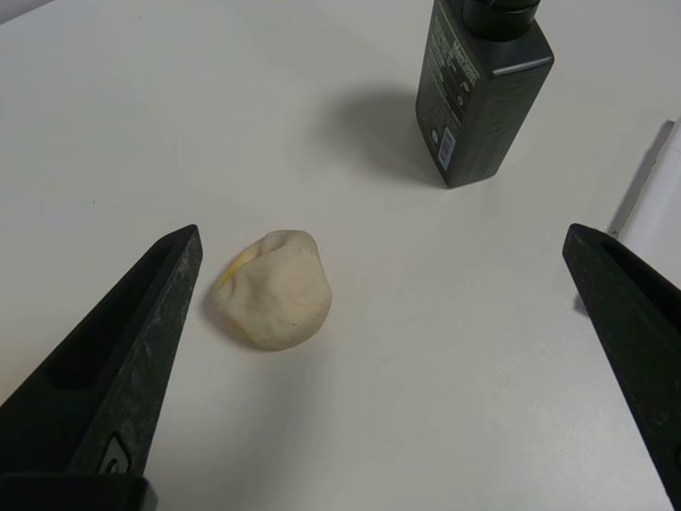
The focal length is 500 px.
<question>Can you estimate how far pixel (1,61) is from pixel (272,435) (inches)? Answer in a sentence.</question>
<answer>It's about 12.9 inches.</answer>
<question>Looking at this photo, what's the depth of pixel (272,435) (inches)? Answer in a sentence.</question>
<answer>That's 10.2 inches.</answer>
<question>Pixel (66,464) is how far from pixel (588,350) (inches)? Answer in a sentence.</question>
<answer>That's roughly 10.6 inches.</answer>
<question>Which sits closer to the camera, pixel (1,61) or pixel (497,458), in this frame? Answer in a sentence.</question>
<answer>Pixel (497,458) is closer.</answer>
<question>Depth check: which is nearer the camera, pixel (588,350) or pixel (348,182)? Answer in a sentence.</question>
<answer>I'd say pixel (588,350).</answer>
<question>Camera distance of pixel (66,464) (inches)? Answer in a sentence.</question>
<answer>It's roughly 2.5 inches from the lens.</answer>
<question>What distance separates pixel (537,214) from the camera (inches)? Answer in a sentence.</question>
<answer>I'd say 11.9 inches.</answer>
<question>Tell me how far it is between pixel (537,214) and pixel (348,182). Report lengths in inches. Answer in a sentence.</question>
<answer>It's about 4.6 inches.</answer>
